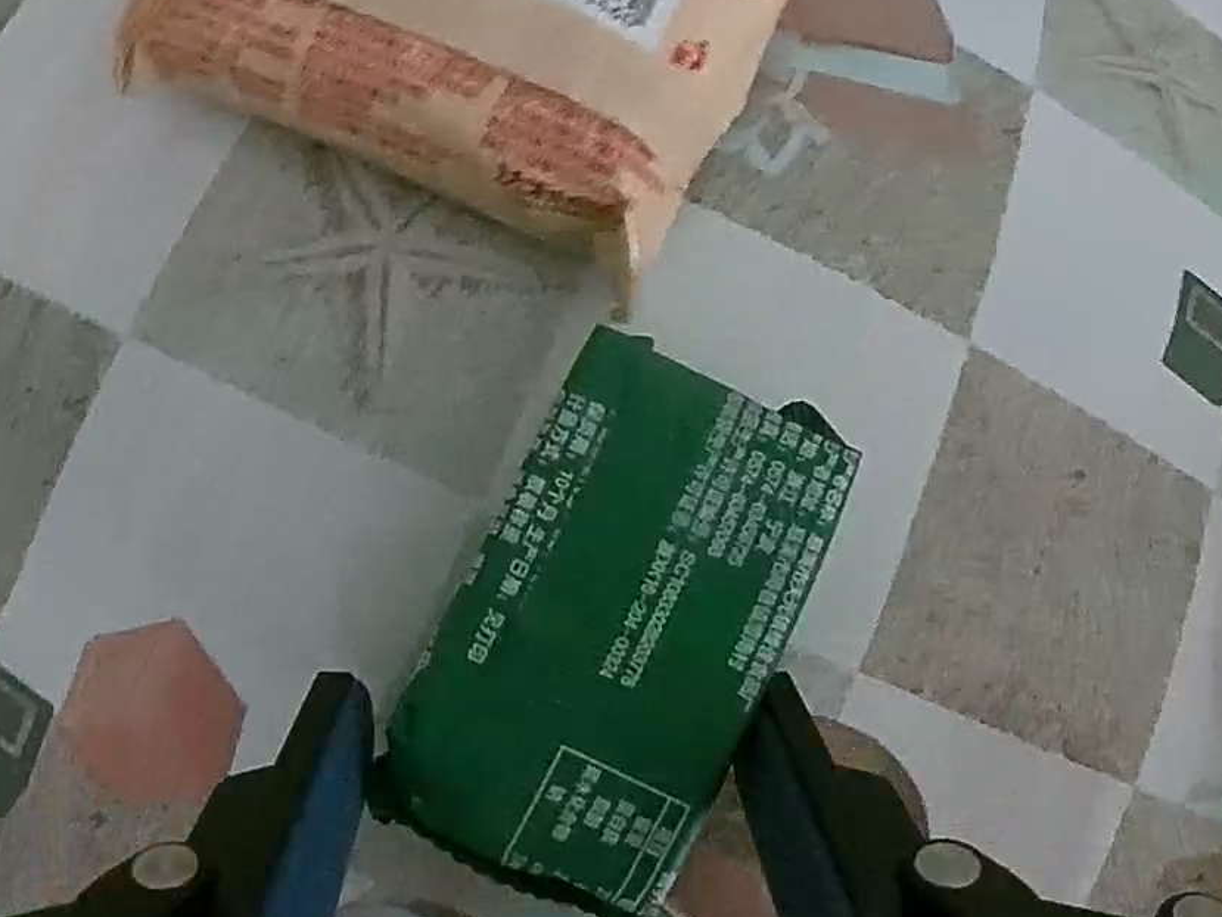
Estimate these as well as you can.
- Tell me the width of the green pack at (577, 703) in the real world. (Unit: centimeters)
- About 4.0 centimeters.
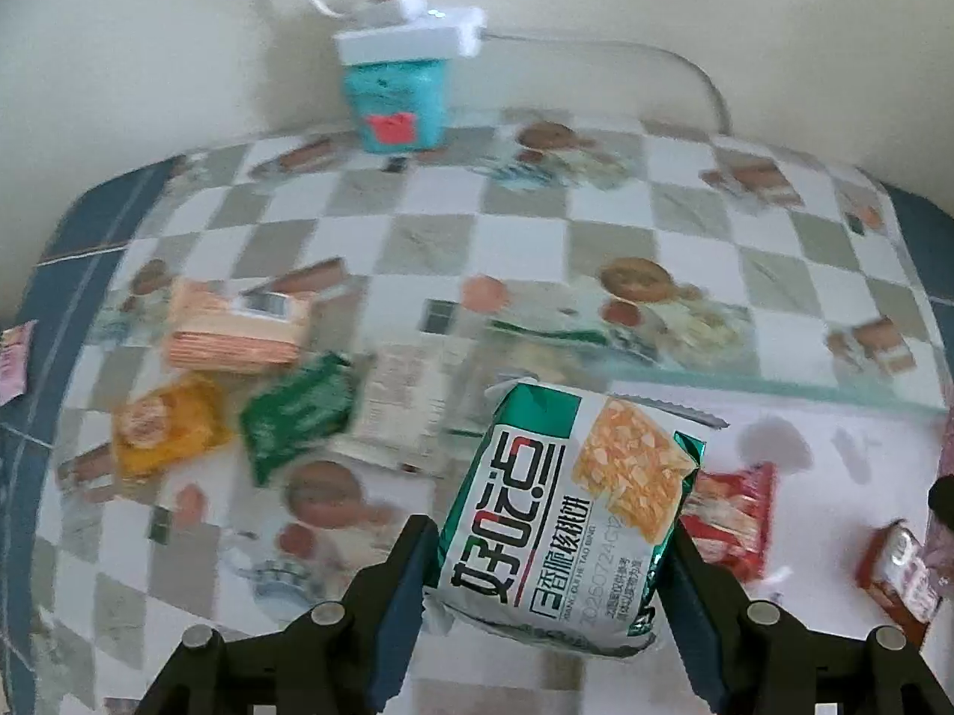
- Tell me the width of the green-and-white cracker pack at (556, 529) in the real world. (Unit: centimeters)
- About 4.7 centimeters.
